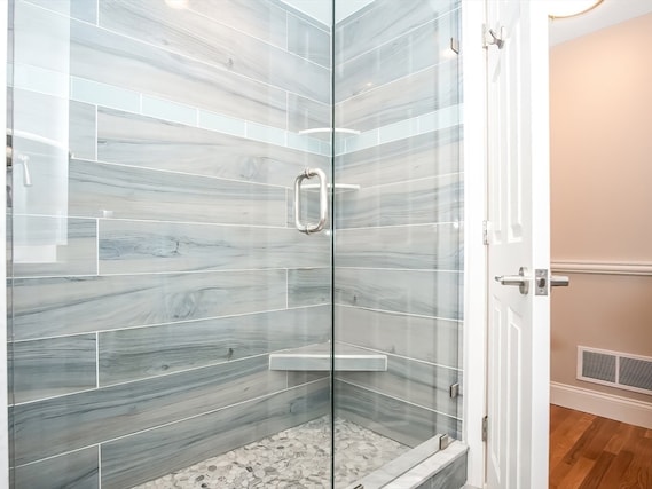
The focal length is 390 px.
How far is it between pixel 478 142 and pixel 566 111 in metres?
1.31

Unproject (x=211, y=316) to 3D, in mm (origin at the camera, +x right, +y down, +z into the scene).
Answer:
(-483, 305, 1661)

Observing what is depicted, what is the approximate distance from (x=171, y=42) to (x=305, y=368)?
1.50 meters

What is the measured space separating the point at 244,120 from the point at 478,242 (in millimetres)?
1118

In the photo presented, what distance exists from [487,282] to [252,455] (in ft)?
3.96

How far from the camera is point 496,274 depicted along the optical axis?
4.36 ft

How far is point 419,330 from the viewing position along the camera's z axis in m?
1.59

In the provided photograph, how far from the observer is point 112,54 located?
4.56 feet

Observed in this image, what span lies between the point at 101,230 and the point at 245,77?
0.89 metres

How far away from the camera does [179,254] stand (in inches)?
61.9

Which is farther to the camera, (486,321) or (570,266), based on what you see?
(570,266)

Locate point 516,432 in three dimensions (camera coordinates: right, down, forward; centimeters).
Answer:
(53, 52, 106)

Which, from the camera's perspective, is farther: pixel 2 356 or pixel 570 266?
pixel 570 266

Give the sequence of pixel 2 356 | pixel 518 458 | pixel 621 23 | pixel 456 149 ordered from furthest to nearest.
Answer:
pixel 621 23
pixel 456 149
pixel 518 458
pixel 2 356

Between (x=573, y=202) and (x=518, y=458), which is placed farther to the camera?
(x=573, y=202)

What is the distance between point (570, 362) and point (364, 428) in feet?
4.91

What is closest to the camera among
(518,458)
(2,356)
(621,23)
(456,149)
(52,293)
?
(2,356)

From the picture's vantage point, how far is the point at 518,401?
3.45ft

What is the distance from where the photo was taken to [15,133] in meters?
1.14

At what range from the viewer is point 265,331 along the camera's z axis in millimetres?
1817

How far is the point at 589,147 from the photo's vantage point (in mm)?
2235

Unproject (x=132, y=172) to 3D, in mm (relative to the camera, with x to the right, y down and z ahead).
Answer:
(-709, -264, 1449)

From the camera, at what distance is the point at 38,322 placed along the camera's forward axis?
1248 mm
